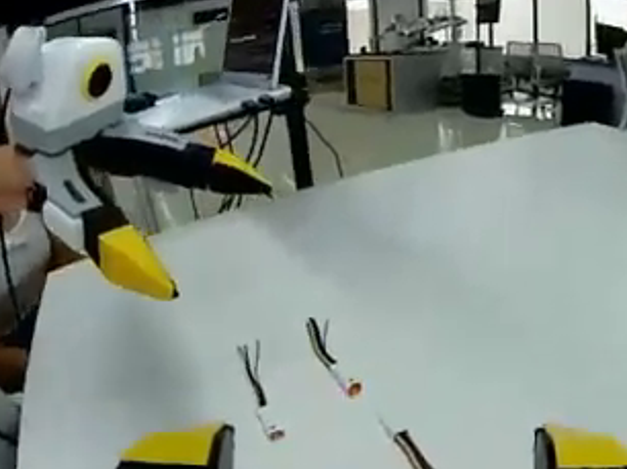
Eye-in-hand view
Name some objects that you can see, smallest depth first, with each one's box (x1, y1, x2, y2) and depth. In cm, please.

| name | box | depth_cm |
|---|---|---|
| black wire bundle | [305, 317, 336, 367] | 33.7 |
| black trash bin | [559, 80, 617, 127] | 386.2 |
| black trash bin | [459, 74, 502, 119] | 460.0 |
| reception desk | [344, 51, 447, 113] | 474.1 |

